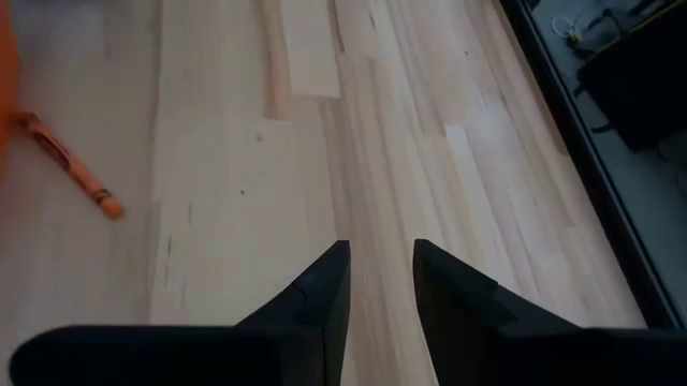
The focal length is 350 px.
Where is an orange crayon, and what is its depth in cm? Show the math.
Location: (69, 163)
Opposite edges: (20, 112), (120, 216)
Size in pixels = √((120 − 20)² + (216 − 112)²) = 144 px
Actual size ≈ 8.1 cm
Distance from the camera = focal length × actual size ÷ size in pixels = 350 × 8.1 ÷ 144 = 19.7 cm
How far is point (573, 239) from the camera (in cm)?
31.7
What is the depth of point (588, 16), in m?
2.491
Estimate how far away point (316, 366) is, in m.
0.054
